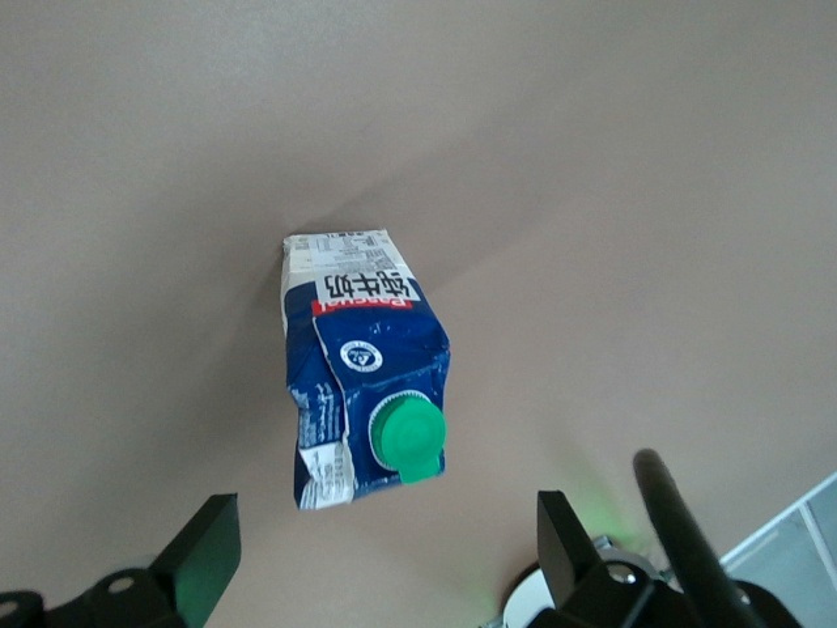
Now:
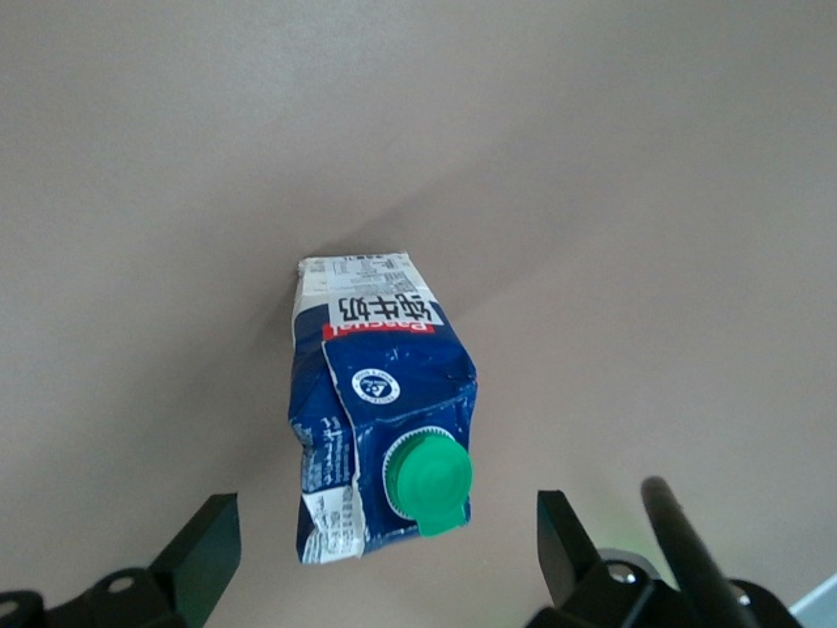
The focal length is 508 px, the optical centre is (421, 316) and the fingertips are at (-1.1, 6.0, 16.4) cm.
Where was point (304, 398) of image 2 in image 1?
[299, 367]
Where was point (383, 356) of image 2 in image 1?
[367, 329]
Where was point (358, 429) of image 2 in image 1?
[347, 394]
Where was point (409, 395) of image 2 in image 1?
[391, 364]
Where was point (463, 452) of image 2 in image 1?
[438, 412]
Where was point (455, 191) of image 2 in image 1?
[431, 171]
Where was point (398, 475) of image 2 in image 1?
[382, 432]
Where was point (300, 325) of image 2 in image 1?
[290, 301]
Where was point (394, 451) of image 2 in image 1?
[378, 412]
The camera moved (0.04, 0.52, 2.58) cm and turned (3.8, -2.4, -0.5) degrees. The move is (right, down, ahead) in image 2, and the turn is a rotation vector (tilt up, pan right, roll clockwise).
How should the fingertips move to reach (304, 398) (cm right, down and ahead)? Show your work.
In image 1: (299, 367)
Lens distortion: small
Without the rotation = (299, 367) rotated by (-3.8, 2.4, 0.5) degrees = (320, 400)
Parallax in x = 320 − 304 = 16 px
Pixels from centre = 320 − 421 = -101 px
Depth = (focal length × move right − pixels from centre × move ahead) ÷ parallax = (508 × 0.04 − (-101) × 2.58) ÷ 16 = (20.32 − (-260.58)) ÷ 16 = 280.9 ÷ 16 = 17.6 cm
Right of the camera = (x − centre x) × depth ÷ focal length = (304 − 421) × 17.6 ÷ 508 = -4.1 cm
Down from the camera = (y − centre y) × depth ÷ focal length = (398 − 316) × 17.6 ÷ 508 = 2.8 cm
Offset = (right, down, depth) − fingertips = (-4.1, 2.8, 17.6) − (-1.1, 6.0, 16.4) = (-3.0, -3.2, 1.2) cm
Would closing now pinch that exact spot? no
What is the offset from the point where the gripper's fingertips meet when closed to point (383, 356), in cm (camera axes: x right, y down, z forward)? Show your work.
In image 1: (367, 329)
Lens distortion: small
Without the rotation = (367, 329) rotated by (-3.8, 2.4, 0.5) degrees = (388, 362)
Parallax in y = 362 − 356 = 6 px, too small to triangulate
Depth ≈ 20.1 cm
Right of the camera = (x − centre x) × depth ÷ focal length = (383 − 421) × 20.1 ÷ 508 = -1.5 cm
Down from the camera = (y − centre y) × depth ÷ focal length = (356 − 316) × 20.1 ÷ 508 = 1.6 cm
Offset = (right, down, depth) − fingertips = (-1.5, 1.6, 20.1) − (-1.1, 6.0, 16.4) = (-0.4, -4.4, 3.7) cm
Would closing now pinch that exact spot? no
